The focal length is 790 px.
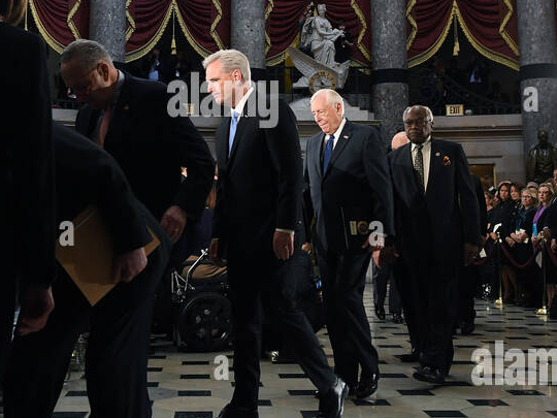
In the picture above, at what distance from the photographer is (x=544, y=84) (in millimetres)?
15160

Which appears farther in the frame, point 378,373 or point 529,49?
point 529,49

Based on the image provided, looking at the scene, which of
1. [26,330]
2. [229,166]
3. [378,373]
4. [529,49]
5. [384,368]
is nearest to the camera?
[26,330]

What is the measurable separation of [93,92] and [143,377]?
3.55ft

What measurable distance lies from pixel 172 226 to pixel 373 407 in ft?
6.69

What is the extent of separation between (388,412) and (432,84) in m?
12.6

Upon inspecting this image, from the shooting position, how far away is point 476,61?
59.0ft

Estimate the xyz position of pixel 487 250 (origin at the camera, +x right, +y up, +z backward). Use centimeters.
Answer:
(277, -53, -1093)

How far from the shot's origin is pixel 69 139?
231 cm

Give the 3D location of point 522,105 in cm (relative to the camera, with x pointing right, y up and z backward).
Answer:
(460, 198, -1533)

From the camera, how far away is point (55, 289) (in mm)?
2568

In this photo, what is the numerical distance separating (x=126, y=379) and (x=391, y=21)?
1395cm

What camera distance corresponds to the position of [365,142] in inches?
191

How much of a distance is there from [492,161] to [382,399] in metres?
11.7

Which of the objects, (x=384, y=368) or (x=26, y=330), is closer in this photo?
(x=26, y=330)

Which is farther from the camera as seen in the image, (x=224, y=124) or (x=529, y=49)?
(x=529, y=49)

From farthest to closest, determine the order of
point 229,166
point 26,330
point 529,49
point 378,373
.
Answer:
point 529,49, point 378,373, point 229,166, point 26,330

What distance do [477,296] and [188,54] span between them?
8137mm

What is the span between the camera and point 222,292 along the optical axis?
660 cm

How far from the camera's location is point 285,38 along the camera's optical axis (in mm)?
15793

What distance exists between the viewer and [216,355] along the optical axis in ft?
21.8

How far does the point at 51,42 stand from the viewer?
1506 centimetres

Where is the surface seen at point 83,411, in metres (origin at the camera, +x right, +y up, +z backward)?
(-1.09, -1.12, -4.45)
